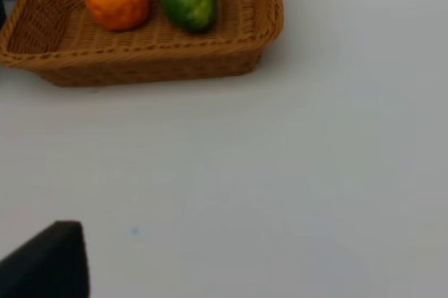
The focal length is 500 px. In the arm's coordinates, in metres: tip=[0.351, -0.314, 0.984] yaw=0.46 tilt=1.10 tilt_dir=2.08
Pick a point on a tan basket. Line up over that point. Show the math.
Tan basket: at (42, 57)
Going straight down, the gripper lands: below the picture
Gap right in the picture ≈ -0.230 m
Gap up in the picture ≈ 0.305 m
Picture right, in the arm's axes = (cos(yaw), sin(yaw)) = (cos(0.46), sin(0.46)) = (0.896, 0.444)
Picture up, in the arm's axes = (-sin(yaw), cos(yaw)) = (-0.444, 0.896)
Move = gap right · picture right + gap up · picture up = -0.230 · (0.896, 0.444) + 0.305 · (-0.444, 0.896) = (-0.342, 0.171) m
Target = tip + move = (0.351, -0.314) + (-0.342, 0.171) = (0.009, -0.143) m
Distance to move = √((-0.342)² + 0.171²) = 0.382 m
Lined up before moving (within 0.02 m)? 0.382 ≥ 0.02, so no
